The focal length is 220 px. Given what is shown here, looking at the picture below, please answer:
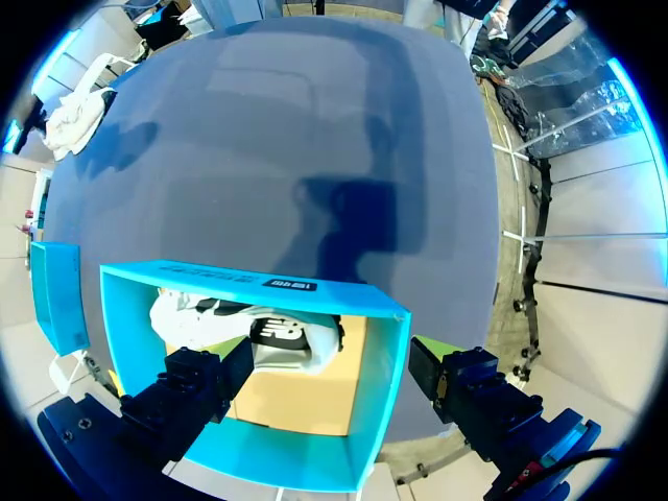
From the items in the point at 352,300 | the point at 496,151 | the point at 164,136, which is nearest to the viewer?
the point at 352,300

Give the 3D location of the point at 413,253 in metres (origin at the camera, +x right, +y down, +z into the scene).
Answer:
(0.121, -0.003, 0.314)

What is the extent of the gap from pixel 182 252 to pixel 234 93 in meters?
0.307

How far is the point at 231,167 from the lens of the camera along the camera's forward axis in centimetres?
30.6

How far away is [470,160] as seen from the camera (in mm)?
315

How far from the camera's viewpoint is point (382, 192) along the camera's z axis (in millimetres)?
312

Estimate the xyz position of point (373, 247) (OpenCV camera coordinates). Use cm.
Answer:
(5.8, -1.1, 31.2)

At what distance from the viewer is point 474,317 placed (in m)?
0.318

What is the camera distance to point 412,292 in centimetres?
31.4

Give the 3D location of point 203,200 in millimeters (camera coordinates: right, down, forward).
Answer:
(-209, -88, 305)

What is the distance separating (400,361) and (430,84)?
482 mm

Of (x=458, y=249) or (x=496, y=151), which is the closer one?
(x=458, y=249)

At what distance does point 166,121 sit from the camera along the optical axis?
0.300 metres

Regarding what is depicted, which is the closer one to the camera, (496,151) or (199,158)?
(199,158)

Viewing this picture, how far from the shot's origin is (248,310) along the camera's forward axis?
0.219 m

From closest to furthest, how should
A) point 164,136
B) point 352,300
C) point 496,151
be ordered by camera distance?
point 352,300 → point 164,136 → point 496,151

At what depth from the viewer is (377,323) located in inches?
10.16

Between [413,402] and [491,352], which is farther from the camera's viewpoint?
[491,352]

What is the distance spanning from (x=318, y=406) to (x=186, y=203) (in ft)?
1.339

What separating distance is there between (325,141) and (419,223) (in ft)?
0.628

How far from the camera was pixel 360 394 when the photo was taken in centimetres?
28.3

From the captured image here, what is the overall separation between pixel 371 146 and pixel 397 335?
0.895 feet

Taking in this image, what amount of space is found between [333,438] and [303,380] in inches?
5.79
